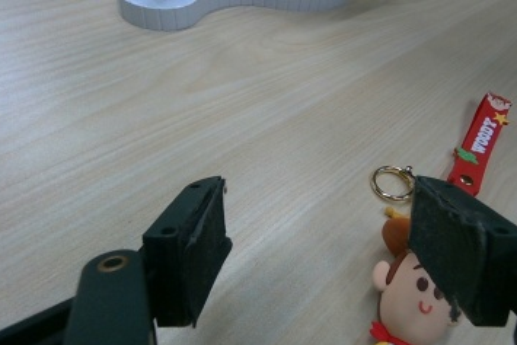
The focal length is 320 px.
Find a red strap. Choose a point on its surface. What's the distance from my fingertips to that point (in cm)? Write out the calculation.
Where the fingertips would meet: pixel (319, 195), depth ≈ 11.4 cm
Red strap: pixel (471, 155), depth ≈ 18.4 cm
Forward = object depth - fingertip depth = 18.4 - 11.4 = 7.0 cm
Right of the fingertips ≈ 9.5 cm
Down from the fingertips ≈ -1.9 cm
Straight-line distance = √(forward² + right² + down²) = √(7.0² + 9.5² + (-1.9)²) = 12.0 cm
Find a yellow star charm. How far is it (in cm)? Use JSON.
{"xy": [500, 117], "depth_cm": 20.4}
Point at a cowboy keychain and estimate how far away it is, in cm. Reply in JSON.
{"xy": [418, 315], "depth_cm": 10.6}
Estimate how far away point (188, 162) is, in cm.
15.5
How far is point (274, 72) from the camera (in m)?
0.213
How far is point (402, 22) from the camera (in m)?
0.301
